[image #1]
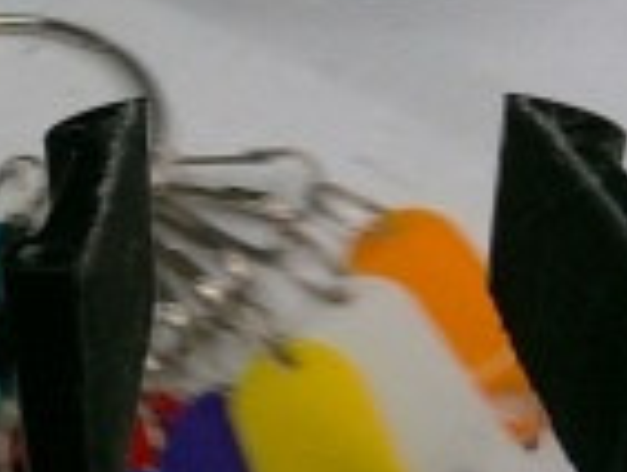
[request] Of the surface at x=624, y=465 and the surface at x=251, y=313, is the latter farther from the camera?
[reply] yep
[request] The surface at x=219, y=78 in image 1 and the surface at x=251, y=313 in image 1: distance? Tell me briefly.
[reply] That's roughly 67 mm.
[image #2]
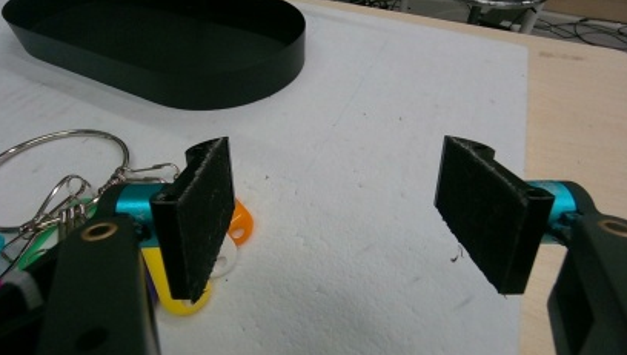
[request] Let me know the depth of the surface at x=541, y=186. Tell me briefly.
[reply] Close to 83 mm.
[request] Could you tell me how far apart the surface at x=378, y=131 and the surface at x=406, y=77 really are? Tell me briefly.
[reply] It's about 78 mm.
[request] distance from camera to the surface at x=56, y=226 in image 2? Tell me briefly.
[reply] It's about 163 mm away.
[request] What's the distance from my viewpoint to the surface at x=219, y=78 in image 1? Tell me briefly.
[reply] Close to 212 mm.
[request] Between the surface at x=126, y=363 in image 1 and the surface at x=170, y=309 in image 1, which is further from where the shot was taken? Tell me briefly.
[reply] The surface at x=170, y=309 in image 1 sits farther back.
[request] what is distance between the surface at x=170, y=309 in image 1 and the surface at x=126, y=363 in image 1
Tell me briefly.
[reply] Straight line: 73 mm.
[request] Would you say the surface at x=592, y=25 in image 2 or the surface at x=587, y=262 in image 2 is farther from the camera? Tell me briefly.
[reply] Farther: the surface at x=592, y=25 in image 2
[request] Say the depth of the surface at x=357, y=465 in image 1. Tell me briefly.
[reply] The surface at x=357, y=465 in image 1 sits about 145 mm away.
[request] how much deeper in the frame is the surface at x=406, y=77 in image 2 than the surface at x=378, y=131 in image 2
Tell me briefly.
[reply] That's about 48 mm.
